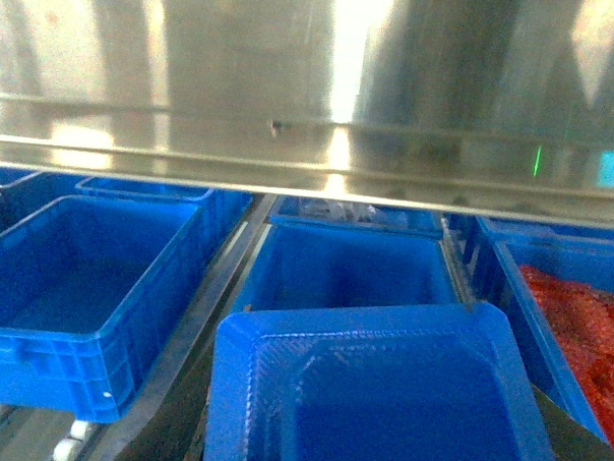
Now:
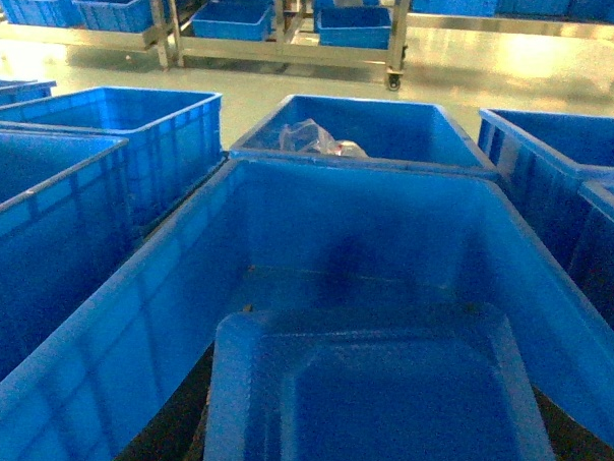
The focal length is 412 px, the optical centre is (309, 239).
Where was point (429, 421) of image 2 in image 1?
on the gripper
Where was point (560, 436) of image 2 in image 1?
on the gripper
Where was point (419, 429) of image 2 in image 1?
on the gripper
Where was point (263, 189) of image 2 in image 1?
[293, 242]
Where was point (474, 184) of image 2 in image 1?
[427, 243]
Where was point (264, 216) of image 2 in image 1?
[293, 259]
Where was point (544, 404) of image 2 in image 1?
on the gripper
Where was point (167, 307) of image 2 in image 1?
hidden
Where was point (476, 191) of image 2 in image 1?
[428, 247]
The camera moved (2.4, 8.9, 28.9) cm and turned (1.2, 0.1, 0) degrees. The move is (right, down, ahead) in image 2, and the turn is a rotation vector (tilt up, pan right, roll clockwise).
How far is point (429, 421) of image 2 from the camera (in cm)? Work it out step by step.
Same point in image 1: it moves with the camera, so can't triangulate
Depth ≈ 6.2 cm
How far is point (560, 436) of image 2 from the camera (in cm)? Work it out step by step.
Same point in image 1: it moves with the camera, so can't triangulate
Depth ≈ 6.3 cm
